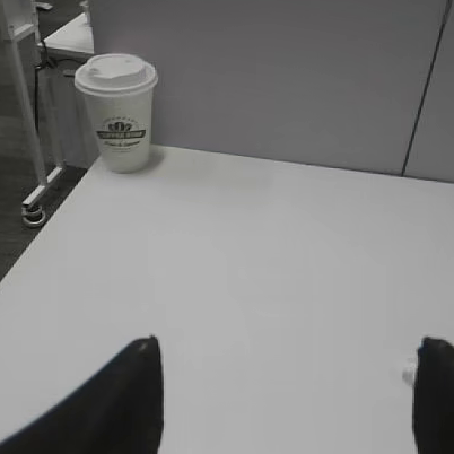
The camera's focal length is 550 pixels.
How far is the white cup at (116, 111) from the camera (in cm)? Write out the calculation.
Physical size ≈ 13.4 cm
Edges: (116, 54), (116, 171)
Size in the image = 171 - 54 = 117 px
Depth = focal length · physical size / size in the image = 550 · 13.4 / 117 = 63.0 cm
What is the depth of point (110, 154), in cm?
66.0
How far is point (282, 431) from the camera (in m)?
0.43
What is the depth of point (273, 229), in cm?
62.1
